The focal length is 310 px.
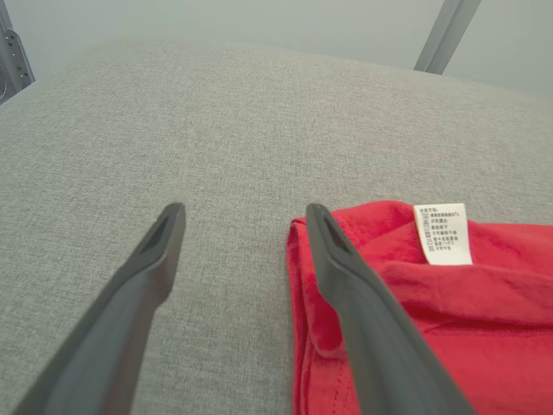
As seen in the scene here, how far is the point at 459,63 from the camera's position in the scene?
28.45 inches

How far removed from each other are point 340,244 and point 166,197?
130 mm

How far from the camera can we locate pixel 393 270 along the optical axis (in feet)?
0.430

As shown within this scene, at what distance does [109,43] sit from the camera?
37.6cm

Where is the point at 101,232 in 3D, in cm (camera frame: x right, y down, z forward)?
(-9.9, 1.4, 16.2)

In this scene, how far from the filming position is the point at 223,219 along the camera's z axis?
0.182 m

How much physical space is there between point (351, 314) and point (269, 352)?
0.273 ft

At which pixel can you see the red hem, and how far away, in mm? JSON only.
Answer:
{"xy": [301, 293], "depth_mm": 156}

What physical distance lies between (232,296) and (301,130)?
154 mm

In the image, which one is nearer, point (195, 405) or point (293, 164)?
point (195, 405)

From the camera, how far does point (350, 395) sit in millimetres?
132

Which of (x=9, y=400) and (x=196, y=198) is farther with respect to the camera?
(x=196, y=198)

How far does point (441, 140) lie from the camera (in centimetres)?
27.4

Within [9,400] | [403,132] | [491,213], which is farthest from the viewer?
[403,132]

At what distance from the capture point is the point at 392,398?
5.8 cm

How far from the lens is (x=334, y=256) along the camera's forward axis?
3.25 inches

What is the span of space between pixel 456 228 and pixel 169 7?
72.3 centimetres

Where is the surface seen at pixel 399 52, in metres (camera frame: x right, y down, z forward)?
(0.274, -0.348, 0.696)
